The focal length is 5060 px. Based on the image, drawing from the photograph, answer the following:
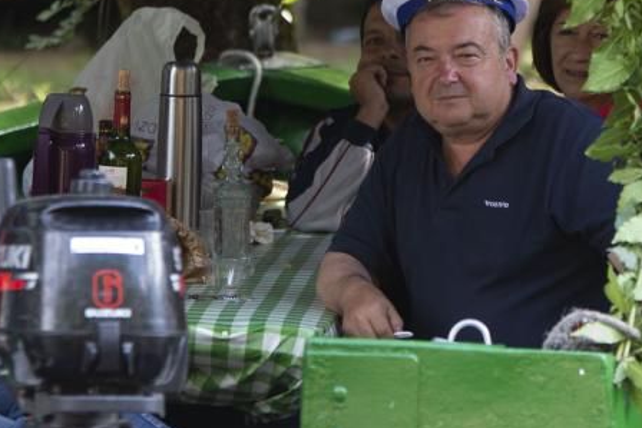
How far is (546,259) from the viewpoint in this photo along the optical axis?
36.8 feet

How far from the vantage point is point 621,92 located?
10213mm

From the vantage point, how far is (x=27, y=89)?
23.5 m

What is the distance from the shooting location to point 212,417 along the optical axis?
12.9 meters

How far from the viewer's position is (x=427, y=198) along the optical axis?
11.6 m

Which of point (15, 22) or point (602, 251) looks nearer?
point (602, 251)

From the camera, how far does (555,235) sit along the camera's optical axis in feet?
36.6

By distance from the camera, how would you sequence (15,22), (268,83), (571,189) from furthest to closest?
(15,22) > (268,83) > (571,189)

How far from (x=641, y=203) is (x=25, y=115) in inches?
224

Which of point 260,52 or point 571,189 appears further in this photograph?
point 260,52

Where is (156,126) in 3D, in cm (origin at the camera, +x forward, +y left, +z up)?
(1286, 42, 22)

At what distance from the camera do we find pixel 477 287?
1129cm

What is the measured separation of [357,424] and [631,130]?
87 cm

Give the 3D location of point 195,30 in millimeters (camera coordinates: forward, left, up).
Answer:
(15391, 382, 559)

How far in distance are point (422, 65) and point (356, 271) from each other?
19.6 inches

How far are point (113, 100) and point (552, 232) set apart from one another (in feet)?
7.14

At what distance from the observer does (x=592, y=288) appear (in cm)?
1124

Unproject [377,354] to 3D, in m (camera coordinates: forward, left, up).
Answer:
(9.81, -0.11, -0.27)

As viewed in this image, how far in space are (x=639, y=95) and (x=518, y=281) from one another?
1.17 metres

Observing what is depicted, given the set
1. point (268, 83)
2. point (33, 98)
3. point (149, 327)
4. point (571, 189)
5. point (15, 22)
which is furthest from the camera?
point (15, 22)

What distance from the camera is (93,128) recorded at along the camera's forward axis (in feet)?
39.9

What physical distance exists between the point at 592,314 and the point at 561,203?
101cm

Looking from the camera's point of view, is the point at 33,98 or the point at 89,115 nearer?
the point at 89,115
